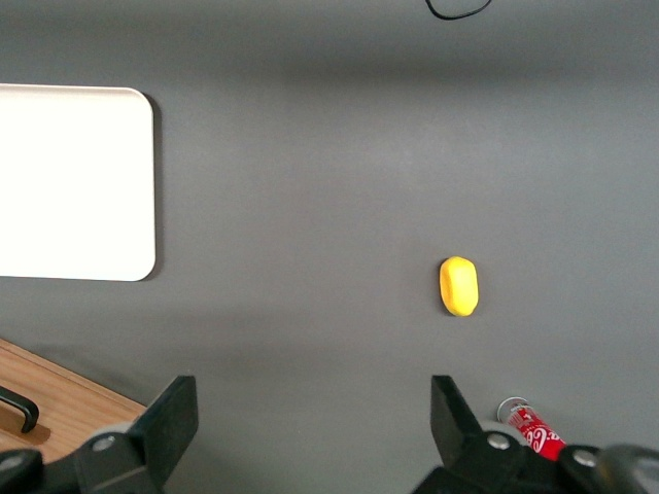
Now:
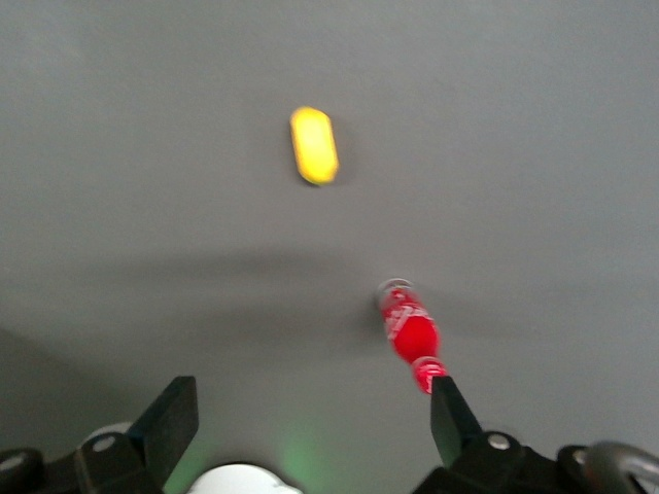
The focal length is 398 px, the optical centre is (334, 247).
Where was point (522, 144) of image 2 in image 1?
[627, 293]
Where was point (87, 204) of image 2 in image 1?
[272, 320]
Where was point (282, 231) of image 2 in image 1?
[425, 351]
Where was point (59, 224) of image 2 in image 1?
[247, 335]
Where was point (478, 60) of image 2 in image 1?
[592, 228]
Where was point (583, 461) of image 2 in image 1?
on the gripper
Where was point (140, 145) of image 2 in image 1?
[323, 278]
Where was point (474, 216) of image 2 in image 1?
[585, 348]
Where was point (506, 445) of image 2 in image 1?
on the gripper
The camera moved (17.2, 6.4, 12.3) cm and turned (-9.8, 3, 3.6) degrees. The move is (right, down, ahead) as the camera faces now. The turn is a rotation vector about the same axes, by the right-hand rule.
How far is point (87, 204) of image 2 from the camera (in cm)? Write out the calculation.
Same point in image 1: (272, 320)
Lens distortion: small
With the camera's turn undone = (272, 320) rotated by (9.8, -3, -3.6) degrees = (254, 256)
Parallax in x = 254 − 87 = 167 px
Pixels from centre = 254 − 334 = -80 px
Depth = (focal length × move right − pixels from centre × move ahead) / parallax = (398 × 17.2 − (-80) × 12.3) / 167 = (6845.6 − (-984)) / 167 = 7829.6 / 167 = 46.9 cm
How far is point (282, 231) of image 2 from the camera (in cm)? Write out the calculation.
Same point in image 1: (425, 351)
Lens distortion: small
With the camera's turn undone = (425, 351) rotated by (9.8, -3, -3.6) degrees = (405, 275)
Parallax in x = 405 − 282 = 123 px
Pixels from centre = 405 − 334 = 71 px
Depth = (focal length × move right − pixels from centre × move ahead) / parallax = (398 × 17.2 − 71 × 12.3) / 123 = (6845.6 − 873.3) / 123 = 5972.3 / 123 = 48.6 cm
